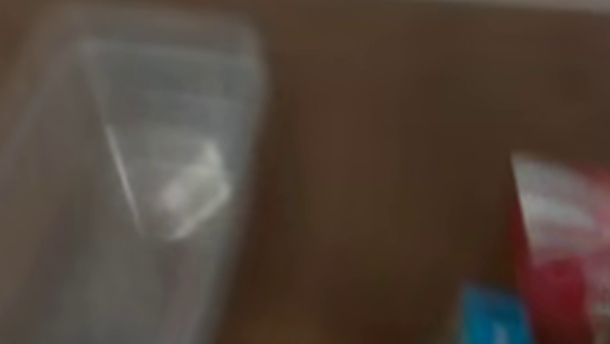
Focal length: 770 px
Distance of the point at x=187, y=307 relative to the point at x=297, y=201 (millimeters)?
100
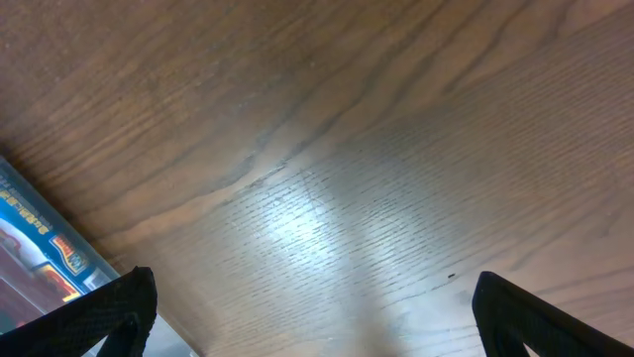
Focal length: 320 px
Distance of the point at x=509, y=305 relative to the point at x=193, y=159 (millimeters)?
215
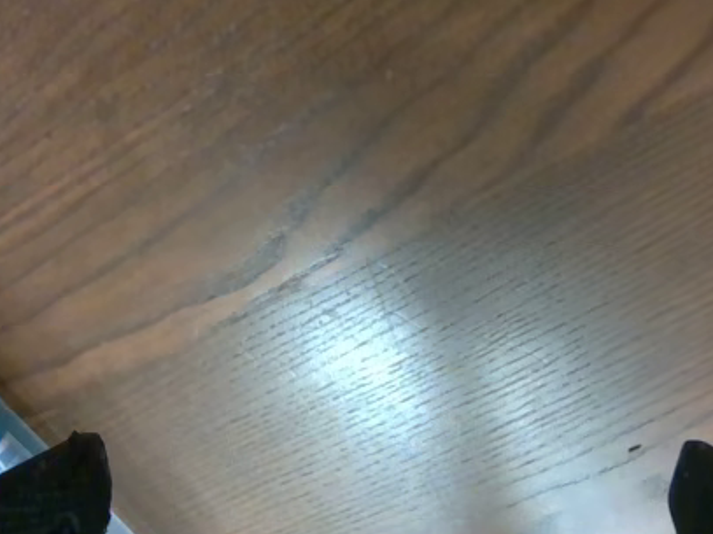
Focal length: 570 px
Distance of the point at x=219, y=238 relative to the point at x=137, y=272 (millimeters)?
40
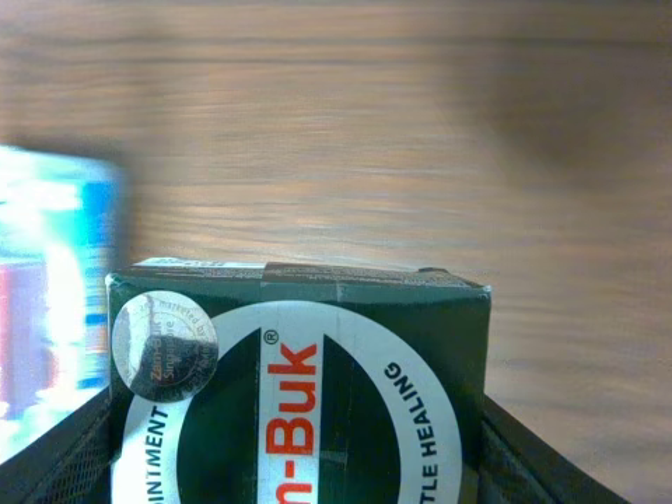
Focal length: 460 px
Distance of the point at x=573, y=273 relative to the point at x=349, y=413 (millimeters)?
152
